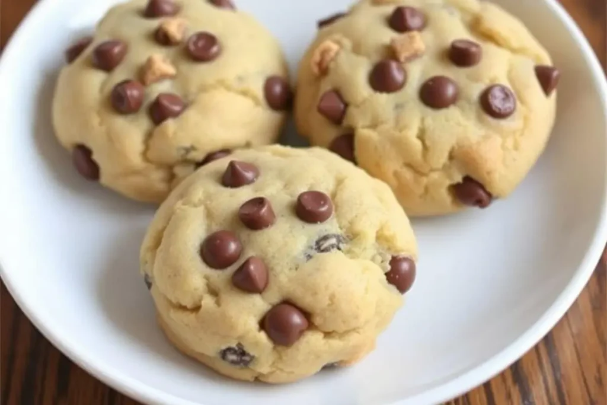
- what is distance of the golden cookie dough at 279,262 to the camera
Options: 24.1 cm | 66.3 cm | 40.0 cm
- 24.1 cm
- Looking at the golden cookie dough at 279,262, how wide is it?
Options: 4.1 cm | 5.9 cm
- 5.9 cm
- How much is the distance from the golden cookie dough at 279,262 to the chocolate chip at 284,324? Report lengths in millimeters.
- 14 mm
